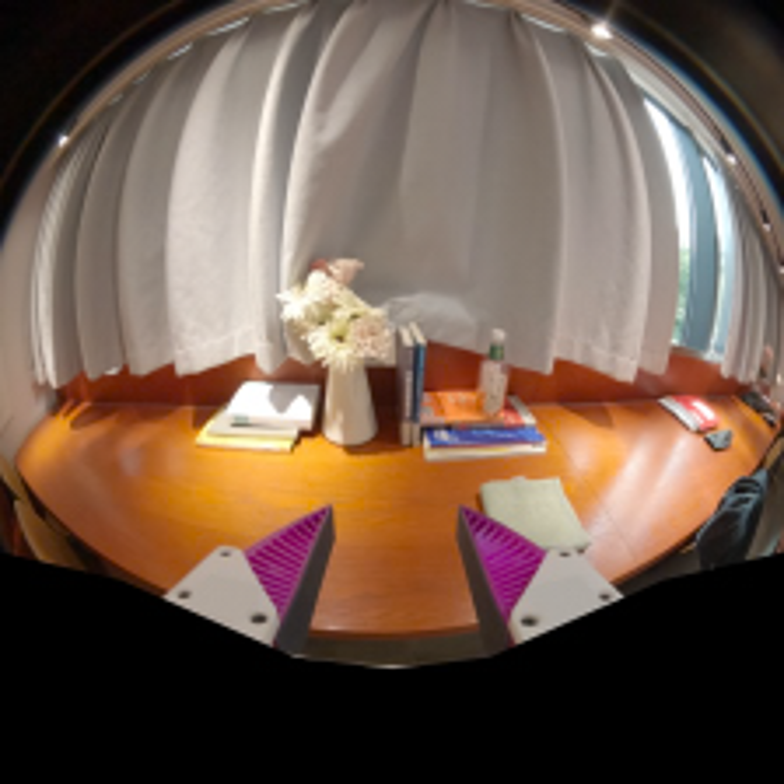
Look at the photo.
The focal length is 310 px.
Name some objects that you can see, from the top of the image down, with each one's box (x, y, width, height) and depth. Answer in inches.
1. flower bouquet: [276, 259, 116, 185]; 21.5 in
2. book: [396, 326, 17, 118]; 24.8 in
3. clear plastic bottle: [480, 329, 31, 87]; 25.9 in
4. white vase: [322, 364, 56, 80]; 26.3 in
5. book: [228, 382, 90, 48]; 28.2 in
6. book: [420, 388, 116, 39]; 29.3 in
7. book: [203, 406, 95, 32]; 27.6 in
8. book: [427, 427, 119, 21]; 26.7 in
9. book: [196, 427, 102, 25]; 26.3 in
10. book: [424, 430, 122, 32]; 25.5 in
11. green cloth: [480, 476, 112, 74]; 19.4 in

